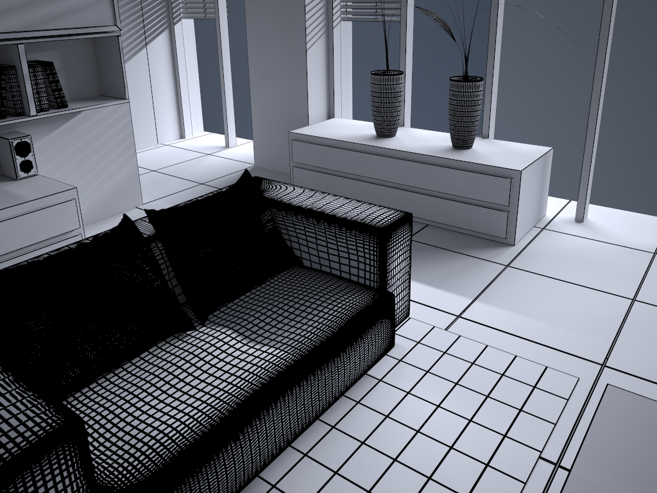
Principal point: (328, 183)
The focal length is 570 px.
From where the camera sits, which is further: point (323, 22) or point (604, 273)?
point (323, 22)

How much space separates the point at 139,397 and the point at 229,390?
0.26m

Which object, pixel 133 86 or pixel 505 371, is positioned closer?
pixel 505 371

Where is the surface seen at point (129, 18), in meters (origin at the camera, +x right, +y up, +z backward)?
(-1.78, 1.48, -5.06)

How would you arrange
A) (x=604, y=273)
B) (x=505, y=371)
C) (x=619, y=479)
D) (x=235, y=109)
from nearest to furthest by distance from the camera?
(x=619, y=479) → (x=505, y=371) → (x=604, y=273) → (x=235, y=109)

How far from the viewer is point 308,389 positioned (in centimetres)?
175

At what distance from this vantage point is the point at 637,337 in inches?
92.9

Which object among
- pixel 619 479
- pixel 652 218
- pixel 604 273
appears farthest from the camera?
pixel 652 218

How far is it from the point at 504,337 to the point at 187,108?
4209 millimetres

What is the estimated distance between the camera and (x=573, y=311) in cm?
256

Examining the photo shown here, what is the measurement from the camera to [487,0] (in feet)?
50.9

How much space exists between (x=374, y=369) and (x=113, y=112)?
245 centimetres

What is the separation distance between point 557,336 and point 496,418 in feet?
2.03

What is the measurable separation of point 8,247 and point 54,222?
0.24 m

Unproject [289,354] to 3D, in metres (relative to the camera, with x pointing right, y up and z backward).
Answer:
(-0.12, -0.54, -1.78)

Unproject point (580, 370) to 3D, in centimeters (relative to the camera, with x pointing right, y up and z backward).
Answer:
(97, -71, -217)

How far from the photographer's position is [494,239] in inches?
129

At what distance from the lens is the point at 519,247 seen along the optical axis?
321 centimetres

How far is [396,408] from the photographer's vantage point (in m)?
1.98

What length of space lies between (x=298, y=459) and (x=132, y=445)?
56 cm

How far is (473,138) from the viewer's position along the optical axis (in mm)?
3487

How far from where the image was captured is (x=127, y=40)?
509 cm

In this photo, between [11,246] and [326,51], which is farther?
[326,51]
